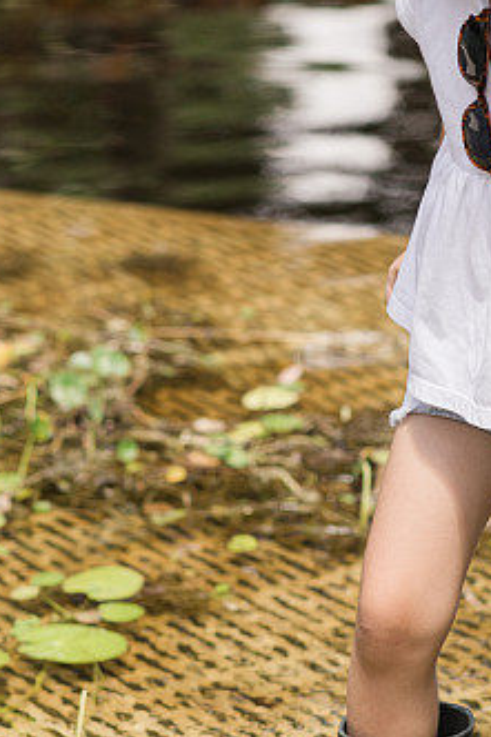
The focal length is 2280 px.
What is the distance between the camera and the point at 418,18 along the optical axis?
2.13 metres

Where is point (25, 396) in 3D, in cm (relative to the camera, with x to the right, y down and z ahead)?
(-32, 4, 336)

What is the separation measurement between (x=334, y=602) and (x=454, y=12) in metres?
0.99

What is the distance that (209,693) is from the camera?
2670 millimetres

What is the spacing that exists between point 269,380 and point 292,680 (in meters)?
0.82

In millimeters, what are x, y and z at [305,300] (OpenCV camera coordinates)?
(98, -111, 3730)

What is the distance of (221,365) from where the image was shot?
3476 millimetres

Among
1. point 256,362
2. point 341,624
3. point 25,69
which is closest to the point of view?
point 341,624

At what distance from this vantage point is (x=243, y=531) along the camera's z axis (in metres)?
3.02

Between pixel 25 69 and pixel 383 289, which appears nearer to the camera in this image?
pixel 383 289

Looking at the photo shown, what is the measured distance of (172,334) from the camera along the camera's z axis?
3.58 metres

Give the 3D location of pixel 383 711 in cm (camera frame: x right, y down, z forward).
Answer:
(13, 32, 215)

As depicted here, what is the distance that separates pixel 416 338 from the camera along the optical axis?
210 centimetres

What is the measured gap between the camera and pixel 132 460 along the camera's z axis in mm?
3182

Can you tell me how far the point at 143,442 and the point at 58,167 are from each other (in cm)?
127

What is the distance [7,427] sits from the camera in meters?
3.30

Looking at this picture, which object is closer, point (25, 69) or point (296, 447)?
point (296, 447)

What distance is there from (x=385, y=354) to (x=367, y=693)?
1.41 meters

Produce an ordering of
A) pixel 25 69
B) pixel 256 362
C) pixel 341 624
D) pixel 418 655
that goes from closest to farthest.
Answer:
pixel 418 655
pixel 341 624
pixel 256 362
pixel 25 69

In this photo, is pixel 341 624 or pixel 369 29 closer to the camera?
pixel 341 624

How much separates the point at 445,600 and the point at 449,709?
21 centimetres

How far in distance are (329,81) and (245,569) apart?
7.06 ft

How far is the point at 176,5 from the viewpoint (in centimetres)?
541
